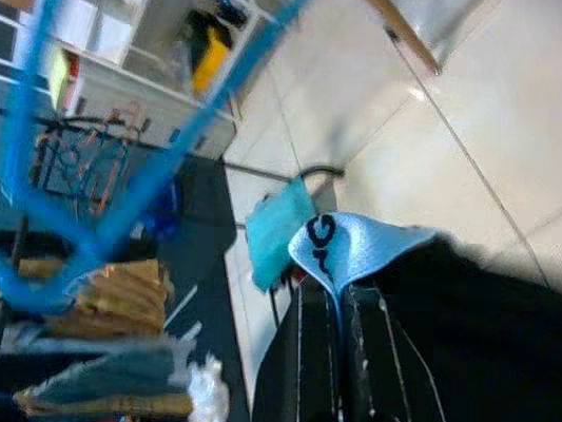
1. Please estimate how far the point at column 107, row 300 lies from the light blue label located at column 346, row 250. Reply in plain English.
It's about 79.9 cm.
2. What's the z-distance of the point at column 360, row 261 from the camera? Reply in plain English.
Maybe 10.2 cm.
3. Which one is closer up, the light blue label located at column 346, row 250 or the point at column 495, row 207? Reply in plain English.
The light blue label located at column 346, row 250 is in front.
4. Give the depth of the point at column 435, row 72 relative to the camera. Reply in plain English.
About 112.5 cm.
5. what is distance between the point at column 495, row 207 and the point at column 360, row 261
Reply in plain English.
It comes to 93.2 cm.
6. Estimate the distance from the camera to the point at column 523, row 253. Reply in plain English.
The point at column 523, row 253 sits about 84.7 cm away.
